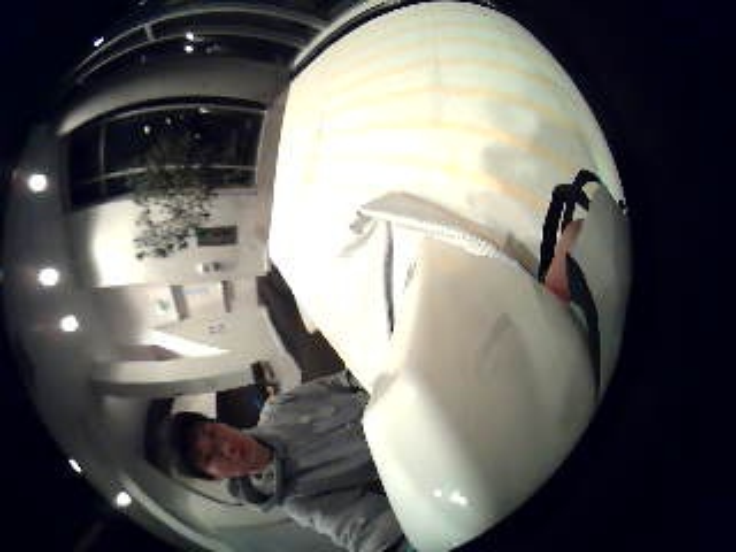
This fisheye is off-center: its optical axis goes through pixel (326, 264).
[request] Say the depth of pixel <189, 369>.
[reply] 216.4 cm
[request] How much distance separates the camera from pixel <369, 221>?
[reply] 27.9 cm
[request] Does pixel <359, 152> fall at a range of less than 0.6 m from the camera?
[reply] Yes
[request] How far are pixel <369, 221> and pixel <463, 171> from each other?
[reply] 15.8 cm
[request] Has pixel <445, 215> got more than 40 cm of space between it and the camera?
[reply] No
